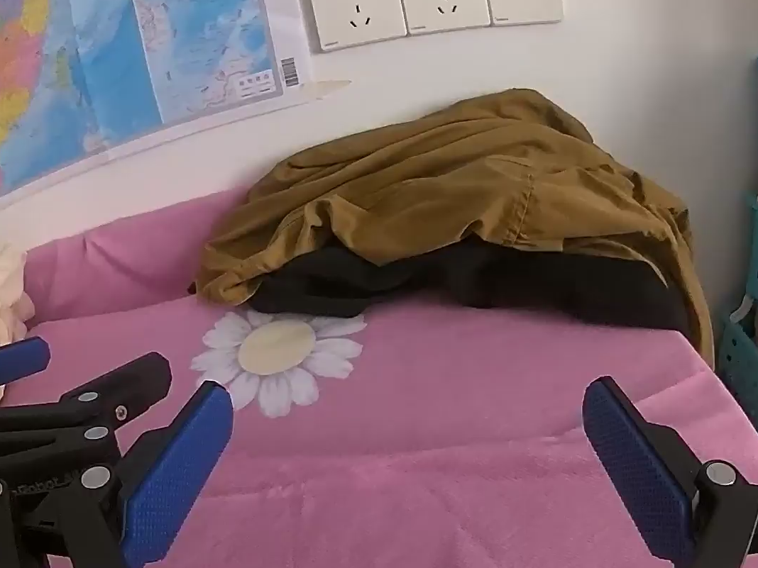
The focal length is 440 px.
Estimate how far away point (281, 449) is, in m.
0.23
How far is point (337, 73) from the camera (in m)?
0.40
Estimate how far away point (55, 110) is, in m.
0.35
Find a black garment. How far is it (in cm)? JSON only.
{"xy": [332, 279], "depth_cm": 33.0}
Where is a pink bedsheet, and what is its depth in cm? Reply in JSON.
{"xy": [419, 544], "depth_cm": 17.5}
